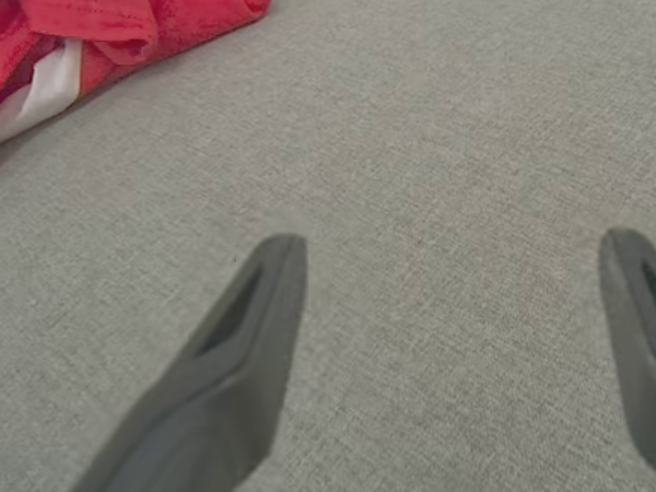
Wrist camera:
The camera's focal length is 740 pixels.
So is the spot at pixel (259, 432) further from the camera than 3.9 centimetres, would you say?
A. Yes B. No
A
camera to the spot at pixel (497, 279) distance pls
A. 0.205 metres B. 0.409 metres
A
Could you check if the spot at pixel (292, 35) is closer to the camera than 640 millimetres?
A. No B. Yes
B
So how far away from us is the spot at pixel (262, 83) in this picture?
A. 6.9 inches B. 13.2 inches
B
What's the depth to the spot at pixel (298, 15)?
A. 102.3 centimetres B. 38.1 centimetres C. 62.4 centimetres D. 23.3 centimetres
B
